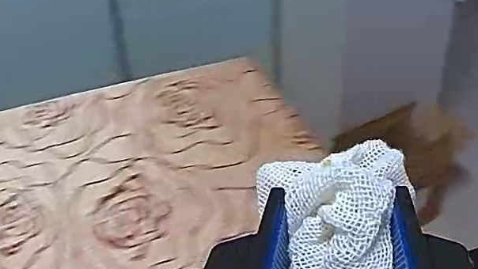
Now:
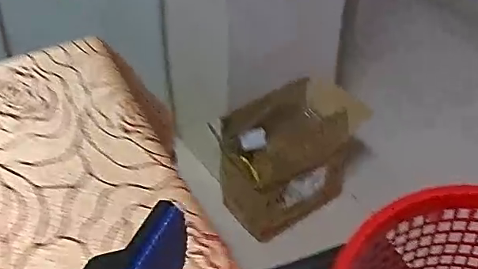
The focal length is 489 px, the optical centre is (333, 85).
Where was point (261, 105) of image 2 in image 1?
[370, 127]
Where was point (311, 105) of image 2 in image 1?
[417, 129]
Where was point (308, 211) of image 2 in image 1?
hidden
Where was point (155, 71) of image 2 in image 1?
hidden
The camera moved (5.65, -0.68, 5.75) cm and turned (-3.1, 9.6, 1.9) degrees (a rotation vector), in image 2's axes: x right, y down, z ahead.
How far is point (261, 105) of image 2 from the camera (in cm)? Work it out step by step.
Match in image 1: (370, 127)
Lens distortion: small
With the camera's turn undone = (370, 127) rotated by (3.1, -9.6, -1.9) degrees = (289, 101)
Disparity in x = 289 - 261 = 28 px
Pixels from centre = 289 - 333 = -44 px
Depth = (focal length * move right - pixels from centre * move ahead) / disparity = (489 * 5.65 - (-44) * 5.75) / 28 = (2762.85 - (-253)) / 28 = 3015.85 / 28 = 107.7 cm
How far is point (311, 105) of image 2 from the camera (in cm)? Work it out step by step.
Match in image 1: (417, 129)
Lens distortion: small
With the camera's turn undone = (417, 129) rotated by (3.1, -9.6, -1.9) degrees = (335, 101)
Disparity in x = 335 - 311 = 24 px
Pixels from centre = 335 - 333 = 2 px
Depth = (focal length * move right - pixels from centre * move ahead) / disparity = (489 * 5.65 - 2 * 5.75) / 24 = (2762.85 - 11.5) / 24 = 2751.35 / 24 = 114.6 cm
